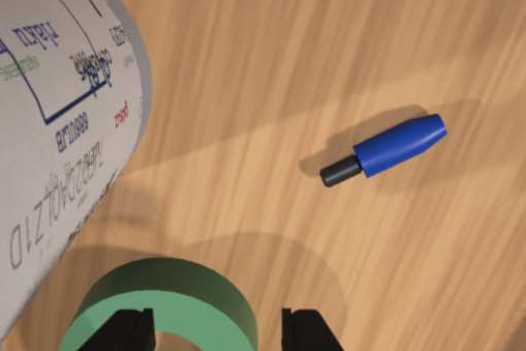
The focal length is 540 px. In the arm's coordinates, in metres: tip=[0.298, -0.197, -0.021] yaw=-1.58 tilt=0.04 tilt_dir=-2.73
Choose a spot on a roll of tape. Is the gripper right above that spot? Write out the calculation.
Roll of tape: at (196, 318)
Where the gripper would land: (226, 242)
Offset right in the image ≈ -0.008 m
Offset up in the image ≈ -0.014 m
Image right, in the arm's axes = (cos(yaw), sin(yaw)) = (cos(-1.58), sin(-1.58)) = (-0.009, -1.000)
Image up, in the arm's axes = (-sin(yaw), cos(yaw)) = (1.000, -0.009)
Move = offset right × image right + offset up × image up = -0.008 × (-0.009, -1.000) + (-0.014) × (1.000, -0.009) = (-0.014, 0.008) m
Goal = tip + move = (0.298, -0.197) + (-0.014, 0.008) = (0.284, -0.189) m
Length of the move = √((-0.014)² + 0.008²) = 0.016 m
Lined up (within 0.02 m)? 0.016 < 0.02, so yes
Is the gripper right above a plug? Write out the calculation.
Plug: at (387, 149)
Where the gripper would land: (226, 242)
Offset right in the image ≈ 0.043 m
Offset up in the image ≈ 0.030 m
Image right, in the arm's axes = (cos(yaw), sin(yaw)) = (cos(-1.58), sin(-1.58)) = (-0.009, -1.000)
Image up, in the arm's axes = (-sin(yaw), cos(yaw)) = (1.000, -0.009)
Move = offset right × image right + offset up × image up = 0.043 × (-0.009, -1.000) + 0.030 × (1.000, -0.009) = (0.030, -0.043) m
Goal = tip + move = (0.298, -0.197) + (0.030, -0.043) = (0.328, -0.240) m
Length of the move = √(0.030² + (-0.043)²) = 0.052 m
Lined up (within 0.02 m)? 0.052 ≥ 0.02, so no
